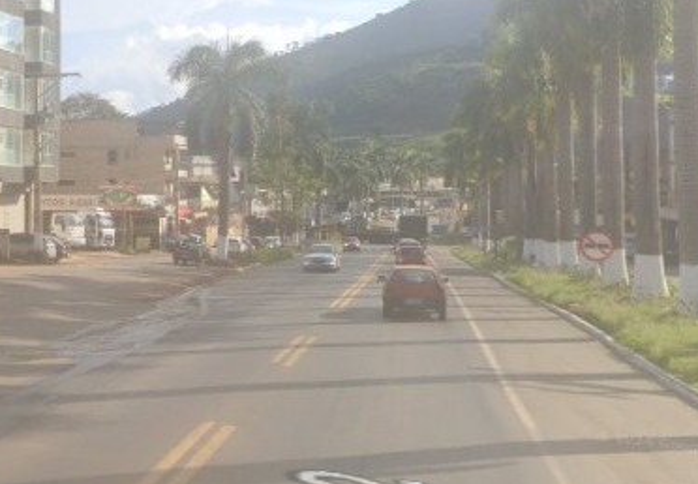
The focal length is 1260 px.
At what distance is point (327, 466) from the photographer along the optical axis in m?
10.8

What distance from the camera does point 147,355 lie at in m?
21.1

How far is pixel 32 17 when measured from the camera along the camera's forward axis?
239 ft

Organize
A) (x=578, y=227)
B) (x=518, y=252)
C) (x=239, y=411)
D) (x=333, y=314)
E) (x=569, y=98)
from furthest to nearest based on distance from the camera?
1. (x=518, y=252)
2. (x=578, y=227)
3. (x=569, y=98)
4. (x=333, y=314)
5. (x=239, y=411)

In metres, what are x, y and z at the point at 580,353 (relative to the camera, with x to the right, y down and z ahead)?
(3.96, 1.90, 21.82)

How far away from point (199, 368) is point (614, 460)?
860 cm

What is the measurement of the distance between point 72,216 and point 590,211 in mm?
44131

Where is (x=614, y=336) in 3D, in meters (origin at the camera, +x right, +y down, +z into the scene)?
(5.01, 1.78, 24.08)

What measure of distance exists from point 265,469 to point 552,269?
4189 centimetres

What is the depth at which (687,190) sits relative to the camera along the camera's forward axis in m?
26.9

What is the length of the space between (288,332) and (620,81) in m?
17.4

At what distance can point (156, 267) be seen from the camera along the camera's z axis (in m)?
57.9

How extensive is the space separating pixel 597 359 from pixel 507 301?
55.3 ft

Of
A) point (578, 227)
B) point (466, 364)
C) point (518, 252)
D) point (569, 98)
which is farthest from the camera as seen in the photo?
point (518, 252)

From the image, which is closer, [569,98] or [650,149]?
[650,149]

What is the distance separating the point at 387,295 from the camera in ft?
94.9

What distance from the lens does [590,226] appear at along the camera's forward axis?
43998 mm

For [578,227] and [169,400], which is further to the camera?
[578,227]

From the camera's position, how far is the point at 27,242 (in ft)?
191

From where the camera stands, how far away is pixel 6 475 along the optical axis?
10.3 meters

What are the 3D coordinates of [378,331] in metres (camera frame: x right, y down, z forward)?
(0.59, 1.81, 25.89)

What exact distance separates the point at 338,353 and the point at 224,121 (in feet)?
140

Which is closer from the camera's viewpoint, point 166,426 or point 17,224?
point 166,426
